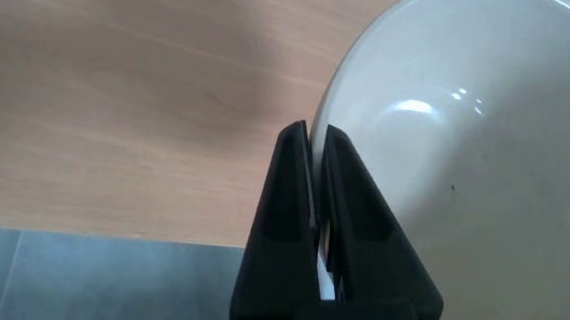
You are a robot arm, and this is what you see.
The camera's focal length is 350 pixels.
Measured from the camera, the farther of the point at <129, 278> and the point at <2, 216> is the point at <129, 278>.
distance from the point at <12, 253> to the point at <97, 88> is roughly 78cm
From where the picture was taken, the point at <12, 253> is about 80cm away.
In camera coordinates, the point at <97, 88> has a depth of 25cm.
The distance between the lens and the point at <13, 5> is 24cm.
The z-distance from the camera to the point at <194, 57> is 28cm.
